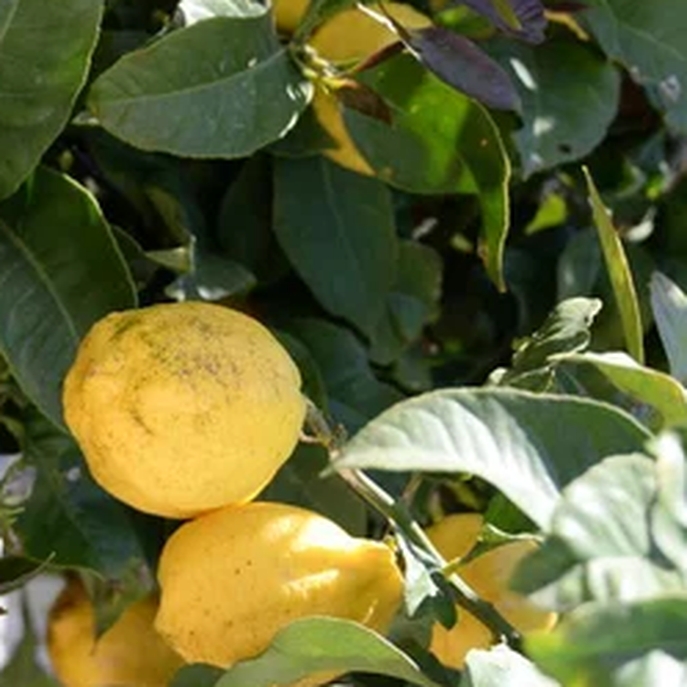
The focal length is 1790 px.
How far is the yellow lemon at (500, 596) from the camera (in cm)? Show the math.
Endpoints: (438, 660), (553, 612)
Actual size ≈ 4.4 cm
Apparent size = √((553 - 438)² + (660 - 612)²) = 125 px
Distance from the camera = focal length × actual size / apparent size = 1790 × 4.4 / 125 = 63.0 cm
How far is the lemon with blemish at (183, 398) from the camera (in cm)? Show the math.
Endpoints: (61, 410), (307, 410)
Actual size ≈ 8.5 cm
Apparent size = 307 - 61 = 246 px
Distance from the camera = focal length × actual size / apparent size = 1790 × 8.5 / 246 = 61.8 cm
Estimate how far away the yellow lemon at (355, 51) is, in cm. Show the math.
Endpoints: (395, 2), (335, 162)
Actual size ≈ 6.8 cm
Apparent size = √((395 - 335)² + (162 - 2)²) = 171 px
Distance from the camera = focal length × actual size / apparent size = 1790 × 6.8 / 171 = 71.2 cm
